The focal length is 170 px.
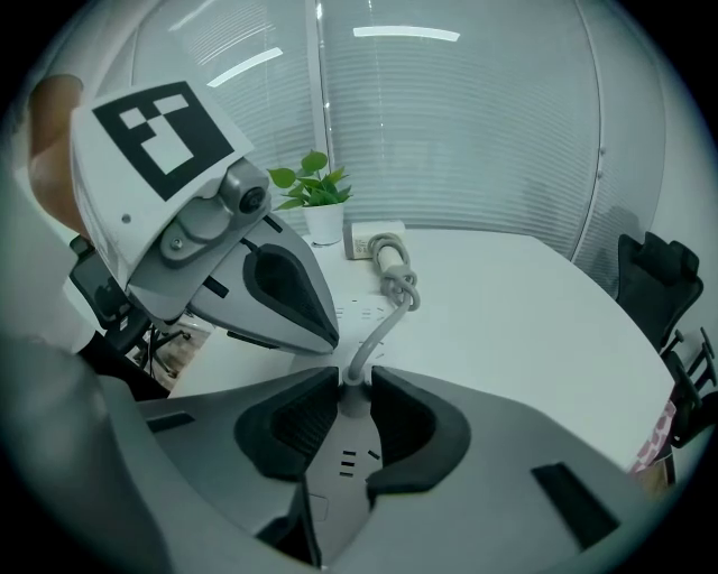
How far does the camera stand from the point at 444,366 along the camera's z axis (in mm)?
156

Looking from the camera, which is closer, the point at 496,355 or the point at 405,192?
the point at 496,355

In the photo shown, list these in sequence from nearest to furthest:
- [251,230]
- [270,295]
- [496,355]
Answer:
[251,230] < [270,295] < [496,355]

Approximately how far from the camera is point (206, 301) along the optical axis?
74 millimetres

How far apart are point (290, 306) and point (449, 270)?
0.282m

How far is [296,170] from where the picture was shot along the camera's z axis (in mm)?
470

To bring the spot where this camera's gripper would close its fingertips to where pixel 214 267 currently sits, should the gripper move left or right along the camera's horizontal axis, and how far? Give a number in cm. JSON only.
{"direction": "left", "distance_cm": 7.3}

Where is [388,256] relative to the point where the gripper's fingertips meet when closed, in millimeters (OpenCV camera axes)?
(48, -93, 131)

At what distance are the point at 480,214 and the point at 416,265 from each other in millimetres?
399

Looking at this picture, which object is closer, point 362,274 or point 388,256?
point 388,256

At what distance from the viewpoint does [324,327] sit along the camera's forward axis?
0.129 metres

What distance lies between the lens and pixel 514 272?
0.277 meters

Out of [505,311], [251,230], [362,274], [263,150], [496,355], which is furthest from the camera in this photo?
[263,150]

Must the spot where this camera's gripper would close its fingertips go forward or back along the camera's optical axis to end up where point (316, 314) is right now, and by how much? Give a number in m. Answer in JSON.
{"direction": "forward", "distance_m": 0.021}

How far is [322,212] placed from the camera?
1.195ft

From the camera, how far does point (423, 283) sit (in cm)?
27.3

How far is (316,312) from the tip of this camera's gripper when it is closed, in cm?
4.6

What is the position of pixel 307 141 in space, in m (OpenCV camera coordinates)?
(-0.158, -0.436, 0.416)

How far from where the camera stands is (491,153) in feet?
1.187

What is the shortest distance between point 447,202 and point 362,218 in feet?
0.926

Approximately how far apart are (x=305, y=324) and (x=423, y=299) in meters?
0.183

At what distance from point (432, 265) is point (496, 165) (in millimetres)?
450

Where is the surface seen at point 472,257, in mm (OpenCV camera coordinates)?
(249, -59, 330)

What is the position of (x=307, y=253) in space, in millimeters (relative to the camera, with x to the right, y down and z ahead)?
(-43, -25, 136)

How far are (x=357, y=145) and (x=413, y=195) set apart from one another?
23.0 cm

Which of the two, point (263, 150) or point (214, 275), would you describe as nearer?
point (214, 275)

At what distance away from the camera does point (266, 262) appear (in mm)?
113
